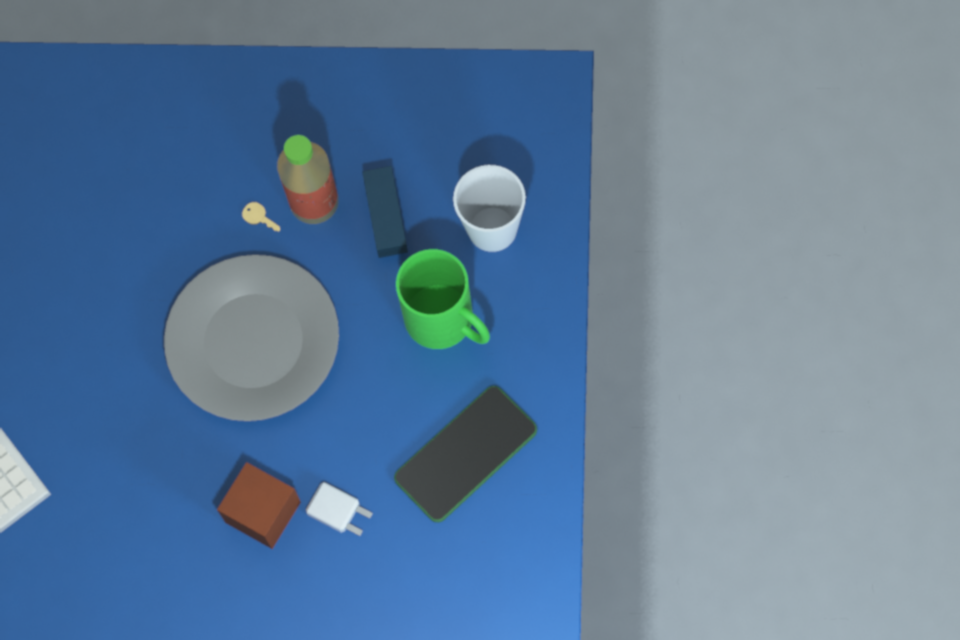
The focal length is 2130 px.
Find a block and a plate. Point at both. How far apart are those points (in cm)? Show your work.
Block: pixel (385, 212), depth ~ 241.7 cm
Plate: pixel (251, 338), depth ~ 239.8 cm
Difference across the image ~ 20.7 cm
Depth difference = 241.7 - 239.8 = 1.9 cm
Straight-line distance = sqrt(difference across the image**2 + depth difference**2) = sqrt(20.7**2 + 1.9**2) = 20.8 cm
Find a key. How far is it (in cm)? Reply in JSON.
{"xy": [257, 216], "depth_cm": 244.8}
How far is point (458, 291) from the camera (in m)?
2.405
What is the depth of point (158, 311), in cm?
241.8
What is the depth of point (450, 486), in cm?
232.6
